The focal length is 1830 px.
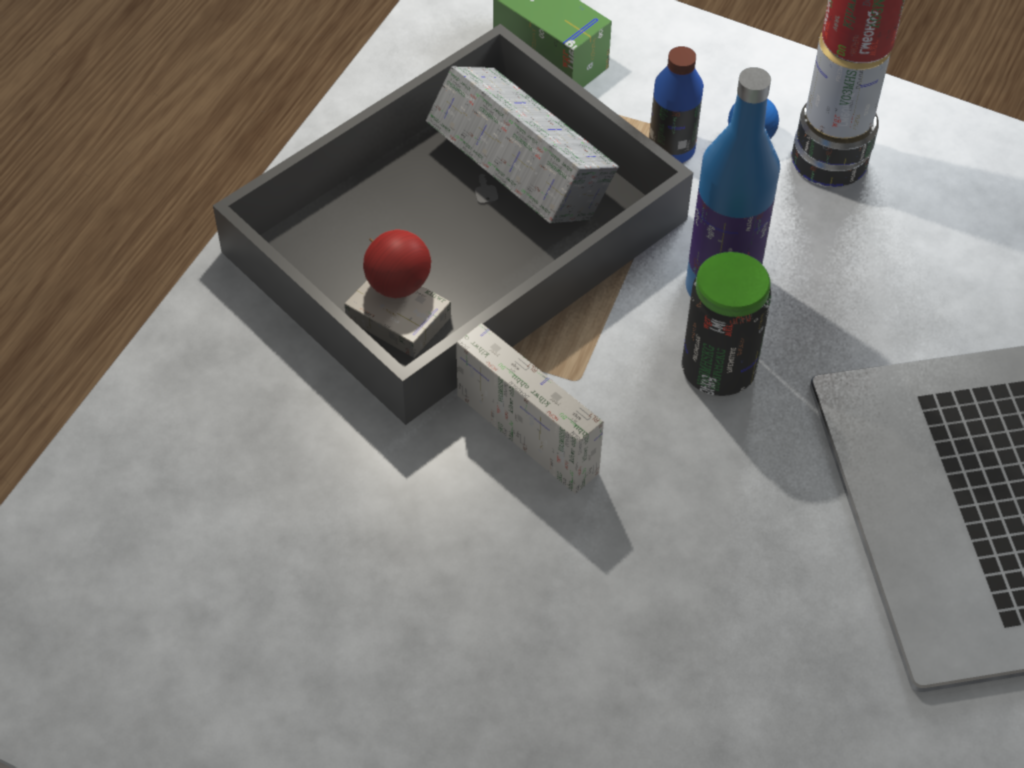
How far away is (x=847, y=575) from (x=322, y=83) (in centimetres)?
162.2

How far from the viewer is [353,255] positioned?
194.2 centimetres

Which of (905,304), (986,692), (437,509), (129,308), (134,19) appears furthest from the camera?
(134,19)

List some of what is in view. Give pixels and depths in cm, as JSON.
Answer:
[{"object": "jar", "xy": [726, 323], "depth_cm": 174.1}, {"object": "can", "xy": [844, 94], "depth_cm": 189.8}]

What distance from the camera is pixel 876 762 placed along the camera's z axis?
5.294ft

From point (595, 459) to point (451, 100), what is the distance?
45.9cm

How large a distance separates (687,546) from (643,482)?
8.2 cm

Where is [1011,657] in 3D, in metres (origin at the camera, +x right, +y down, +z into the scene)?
(0.452, 0.248, 1.662)

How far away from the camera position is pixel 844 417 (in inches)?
71.44

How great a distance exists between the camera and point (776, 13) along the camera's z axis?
10.375 ft

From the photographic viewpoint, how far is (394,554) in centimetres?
173.2

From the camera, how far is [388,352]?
1.867 m

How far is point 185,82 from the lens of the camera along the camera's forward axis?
305.3cm

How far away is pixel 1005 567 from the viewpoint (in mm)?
1715

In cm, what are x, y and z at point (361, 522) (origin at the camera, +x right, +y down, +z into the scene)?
(-14.4, 13.2, 175.3)

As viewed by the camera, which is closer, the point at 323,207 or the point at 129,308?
the point at 323,207

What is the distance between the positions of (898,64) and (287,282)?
158.6 centimetres

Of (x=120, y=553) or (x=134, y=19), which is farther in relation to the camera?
(x=134, y=19)
